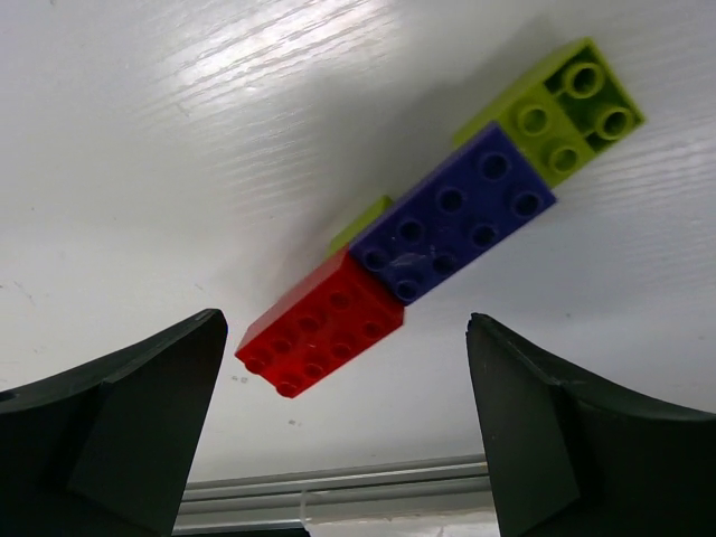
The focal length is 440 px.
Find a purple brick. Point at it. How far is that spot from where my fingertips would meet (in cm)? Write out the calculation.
Where the fingertips would meet: pixel (340, 321), depth ≈ 14.9 cm
Purple brick: pixel (486, 190), depth ≈ 12.7 cm
Ahead = object depth - fingertip depth = 12.7 - 14.9 = -2.2 cm
Right of the fingertips ≈ 4.3 cm
Down from the fingertips ≈ -4.0 cm
Total distance = sqrt(ahead^2 + right^2 + down^2) = sqrt((-2.2)^2 + 4.3^2 + (-4.0)^2) = 6.3 cm
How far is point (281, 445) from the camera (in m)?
0.264
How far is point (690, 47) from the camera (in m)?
0.133
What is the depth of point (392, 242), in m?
0.141
